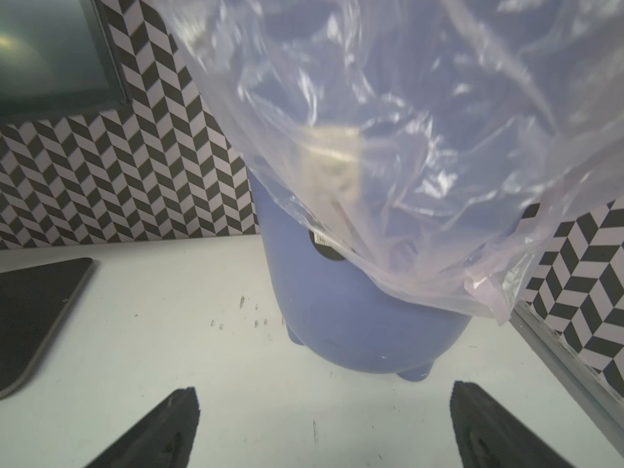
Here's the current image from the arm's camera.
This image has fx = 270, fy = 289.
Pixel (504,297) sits 149 mm from the camera.
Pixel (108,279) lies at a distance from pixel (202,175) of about 197 mm.
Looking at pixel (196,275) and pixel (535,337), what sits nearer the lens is pixel (535,337).
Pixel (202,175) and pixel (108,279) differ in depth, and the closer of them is pixel (108,279).
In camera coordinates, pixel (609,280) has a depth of 294 mm.
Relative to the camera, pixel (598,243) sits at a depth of 303 mm.
